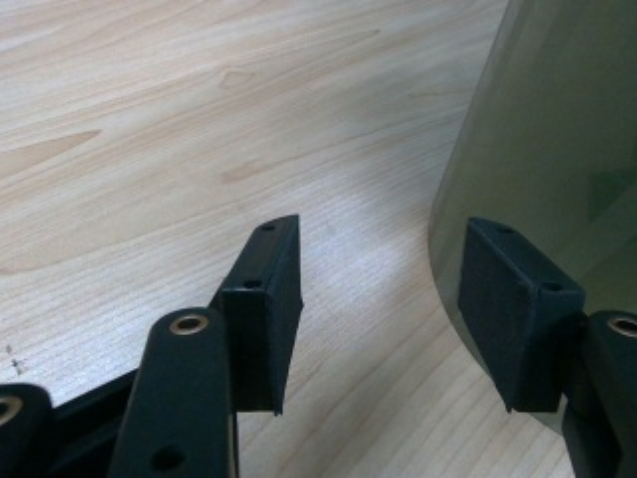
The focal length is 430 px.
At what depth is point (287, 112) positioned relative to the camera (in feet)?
0.733

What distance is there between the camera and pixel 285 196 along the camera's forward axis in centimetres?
19.5

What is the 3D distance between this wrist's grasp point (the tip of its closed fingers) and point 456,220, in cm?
5.8

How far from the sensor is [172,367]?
0.204 ft

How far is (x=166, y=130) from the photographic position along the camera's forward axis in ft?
0.685

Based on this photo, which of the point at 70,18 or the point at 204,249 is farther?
the point at 70,18

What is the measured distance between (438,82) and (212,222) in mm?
158

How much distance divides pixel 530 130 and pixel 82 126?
7.61 inches

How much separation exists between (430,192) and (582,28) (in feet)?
0.426

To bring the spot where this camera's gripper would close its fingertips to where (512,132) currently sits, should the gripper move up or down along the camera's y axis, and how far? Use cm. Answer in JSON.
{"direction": "up", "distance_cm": 3.3}

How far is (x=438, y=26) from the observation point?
282 millimetres

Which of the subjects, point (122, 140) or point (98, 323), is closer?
point (98, 323)

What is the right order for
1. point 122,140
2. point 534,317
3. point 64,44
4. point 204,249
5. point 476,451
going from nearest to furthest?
point 534,317 < point 476,451 < point 204,249 < point 122,140 < point 64,44

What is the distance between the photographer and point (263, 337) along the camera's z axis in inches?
3.01

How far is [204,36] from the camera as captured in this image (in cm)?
24.9

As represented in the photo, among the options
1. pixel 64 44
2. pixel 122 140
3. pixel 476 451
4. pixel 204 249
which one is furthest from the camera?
pixel 64 44

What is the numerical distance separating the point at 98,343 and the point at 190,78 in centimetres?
14.2

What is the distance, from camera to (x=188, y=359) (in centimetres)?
6.4

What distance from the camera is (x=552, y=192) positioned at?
3.72 inches

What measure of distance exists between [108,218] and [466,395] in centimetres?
15.6

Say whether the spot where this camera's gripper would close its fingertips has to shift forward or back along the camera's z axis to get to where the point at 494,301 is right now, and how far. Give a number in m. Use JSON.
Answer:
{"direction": "back", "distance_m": 0.027}

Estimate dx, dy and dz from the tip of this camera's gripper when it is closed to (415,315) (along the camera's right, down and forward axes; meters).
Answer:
(0.023, 0.023, 0.057)

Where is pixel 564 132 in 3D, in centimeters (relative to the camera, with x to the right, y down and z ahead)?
(5.1, -2.2, 8.7)

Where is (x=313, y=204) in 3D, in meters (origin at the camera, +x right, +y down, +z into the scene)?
(-0.002, -0.016, 0.194)

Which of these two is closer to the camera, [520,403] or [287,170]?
[520,403]

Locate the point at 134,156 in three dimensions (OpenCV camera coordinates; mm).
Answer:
(-82, -37, 199)

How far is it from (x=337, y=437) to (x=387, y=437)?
0.017 m
